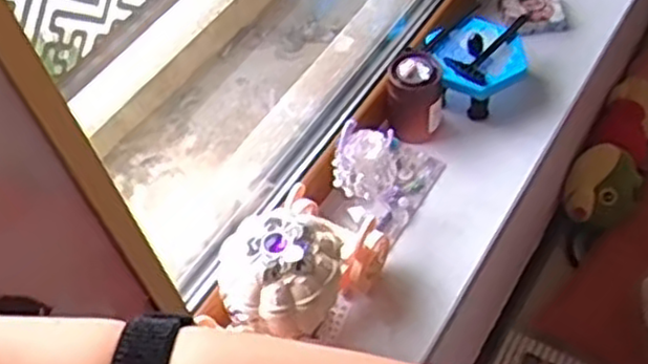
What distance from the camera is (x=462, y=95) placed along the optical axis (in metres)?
0.990

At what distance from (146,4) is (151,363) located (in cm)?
179.7

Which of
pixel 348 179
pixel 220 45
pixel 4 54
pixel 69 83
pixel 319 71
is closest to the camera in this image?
pixel 4 54

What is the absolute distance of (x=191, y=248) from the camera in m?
0.837

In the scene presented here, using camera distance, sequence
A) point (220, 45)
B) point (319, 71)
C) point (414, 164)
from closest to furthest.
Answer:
1. point (414, 164)
2. point (319, 71)
3. point (220, 45)

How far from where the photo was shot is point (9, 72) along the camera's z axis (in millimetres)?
418

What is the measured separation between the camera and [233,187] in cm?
89.5

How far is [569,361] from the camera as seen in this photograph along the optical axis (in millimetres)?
1456

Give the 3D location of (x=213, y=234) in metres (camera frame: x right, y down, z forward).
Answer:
(-0.120, 0.057, 0.855)

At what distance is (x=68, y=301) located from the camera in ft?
1.658

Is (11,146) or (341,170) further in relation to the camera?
(341,170)

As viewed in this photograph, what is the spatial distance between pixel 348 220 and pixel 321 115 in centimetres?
15.7

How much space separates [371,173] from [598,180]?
0.753 meters

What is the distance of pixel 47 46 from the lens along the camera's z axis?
1748 millimetres

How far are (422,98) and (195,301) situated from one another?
1.196ft

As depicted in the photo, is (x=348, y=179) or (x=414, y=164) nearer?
(x=348, y=179)

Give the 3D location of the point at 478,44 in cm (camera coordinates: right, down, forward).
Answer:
(19.5, -17.4, 98.8)

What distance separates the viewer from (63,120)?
453 mm

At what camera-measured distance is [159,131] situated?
6.563 feet

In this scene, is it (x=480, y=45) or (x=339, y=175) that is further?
(x=480, y=45)

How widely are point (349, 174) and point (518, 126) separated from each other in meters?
0.274

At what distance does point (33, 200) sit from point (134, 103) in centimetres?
153.8

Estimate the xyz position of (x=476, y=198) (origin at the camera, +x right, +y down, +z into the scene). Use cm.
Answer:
(20.5, 2.3, 104.9)
